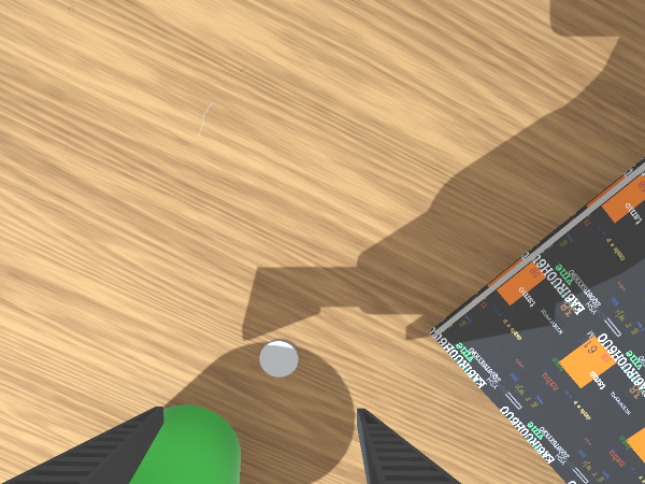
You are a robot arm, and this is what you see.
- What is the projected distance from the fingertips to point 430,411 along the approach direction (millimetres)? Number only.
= 50
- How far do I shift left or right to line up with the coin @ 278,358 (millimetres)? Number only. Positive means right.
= 4
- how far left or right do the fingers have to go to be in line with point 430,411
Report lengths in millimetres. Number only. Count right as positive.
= 86
